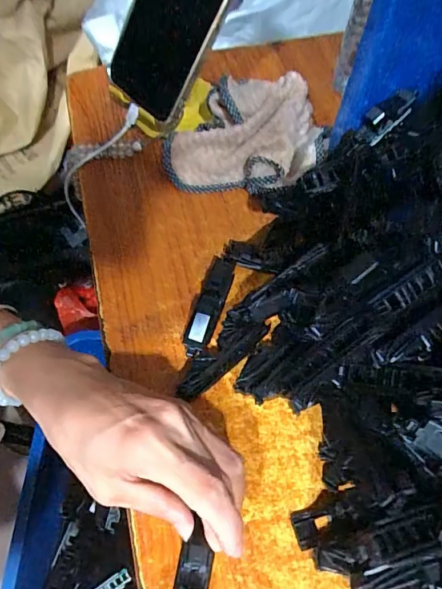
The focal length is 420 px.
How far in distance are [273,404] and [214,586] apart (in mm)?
111

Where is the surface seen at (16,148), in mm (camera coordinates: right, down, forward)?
(-384, -272, 787)

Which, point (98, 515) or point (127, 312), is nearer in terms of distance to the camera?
point (127, 312)

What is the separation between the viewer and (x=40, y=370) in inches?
9.86

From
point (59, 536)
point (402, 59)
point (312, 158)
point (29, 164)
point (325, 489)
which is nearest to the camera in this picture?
point (325, 489)

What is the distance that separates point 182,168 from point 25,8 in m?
0.517

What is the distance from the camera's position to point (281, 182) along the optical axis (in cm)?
35.1

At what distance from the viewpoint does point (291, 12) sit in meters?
0.633

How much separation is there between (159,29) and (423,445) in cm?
76.7

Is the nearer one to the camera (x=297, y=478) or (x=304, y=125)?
(x=297, y=478)

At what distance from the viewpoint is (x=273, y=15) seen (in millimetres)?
626

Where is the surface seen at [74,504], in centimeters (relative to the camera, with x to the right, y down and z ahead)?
(-21.1, 30.3, 59.1)

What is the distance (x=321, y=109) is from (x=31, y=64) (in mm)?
532

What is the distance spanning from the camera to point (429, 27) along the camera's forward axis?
0.959 feet

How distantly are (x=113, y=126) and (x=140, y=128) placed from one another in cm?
2.5

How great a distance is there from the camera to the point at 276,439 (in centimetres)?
27.5

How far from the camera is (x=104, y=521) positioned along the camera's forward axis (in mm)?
586

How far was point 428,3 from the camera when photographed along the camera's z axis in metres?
0.277

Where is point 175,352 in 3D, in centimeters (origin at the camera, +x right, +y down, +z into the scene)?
(-3.3, 4.2, 29.9)

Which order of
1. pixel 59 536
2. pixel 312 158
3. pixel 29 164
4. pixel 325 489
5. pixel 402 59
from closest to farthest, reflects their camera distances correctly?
pixel 325 489 < pixel 402 59 < pixel 312 158 < pixel 59 536 < pixel 29 164

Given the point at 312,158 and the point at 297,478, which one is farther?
the point at 312,158

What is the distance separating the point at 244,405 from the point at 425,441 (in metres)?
0.113

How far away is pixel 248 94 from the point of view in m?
0.360
